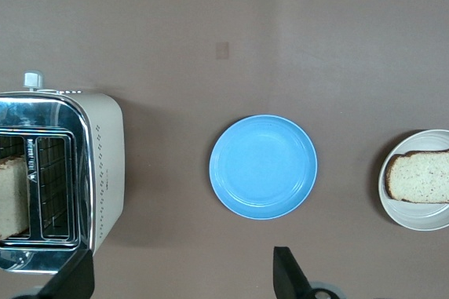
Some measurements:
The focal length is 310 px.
Input: Which side border of the image, right or left, has less space between it and the toaster? Return JSON.
Output: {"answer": "left"}
Input: Which half of the picture (left or right) would you mask so that the toaster disappears? Return JSON.
Output: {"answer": "left"}
